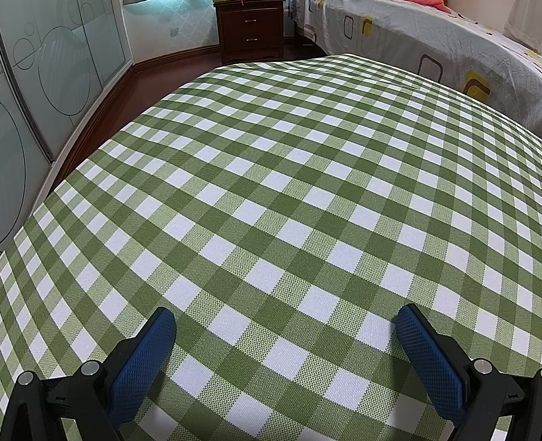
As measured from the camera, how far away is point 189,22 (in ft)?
5.440

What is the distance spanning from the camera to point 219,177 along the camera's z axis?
170 mm

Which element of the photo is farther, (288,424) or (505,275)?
(505,275)

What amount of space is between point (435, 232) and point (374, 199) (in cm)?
4.2

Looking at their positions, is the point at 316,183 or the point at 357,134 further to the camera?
the point at 357,134

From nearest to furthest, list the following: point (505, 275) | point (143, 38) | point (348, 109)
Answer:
point (505, 275) < point (348, 109) < point (143, 38)

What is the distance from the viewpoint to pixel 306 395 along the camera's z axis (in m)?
0.091

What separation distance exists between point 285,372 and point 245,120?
0.610 ft

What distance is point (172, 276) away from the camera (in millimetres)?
127

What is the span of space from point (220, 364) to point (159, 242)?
0.074 meters

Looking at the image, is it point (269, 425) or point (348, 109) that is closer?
point (269, 425)

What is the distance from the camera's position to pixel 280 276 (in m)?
0.125

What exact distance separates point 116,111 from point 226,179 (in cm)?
168.2

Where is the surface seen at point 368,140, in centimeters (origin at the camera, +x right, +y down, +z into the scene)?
(7.3, -6.1, 19.1)

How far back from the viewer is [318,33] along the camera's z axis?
126.2 cm

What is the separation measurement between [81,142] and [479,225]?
4.992 ft

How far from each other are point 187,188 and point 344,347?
128 millimetres

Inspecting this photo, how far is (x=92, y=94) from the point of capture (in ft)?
3.972

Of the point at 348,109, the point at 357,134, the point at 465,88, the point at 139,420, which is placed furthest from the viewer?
the point at 465,88

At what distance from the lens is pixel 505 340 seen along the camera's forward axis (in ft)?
0.295

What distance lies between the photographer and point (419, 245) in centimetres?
13.1

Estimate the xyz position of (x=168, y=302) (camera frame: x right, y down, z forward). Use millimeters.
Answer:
(-49, 39, 119)

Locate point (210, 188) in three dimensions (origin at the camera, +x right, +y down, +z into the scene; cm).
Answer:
(-3.8, -2.0, 16.4)
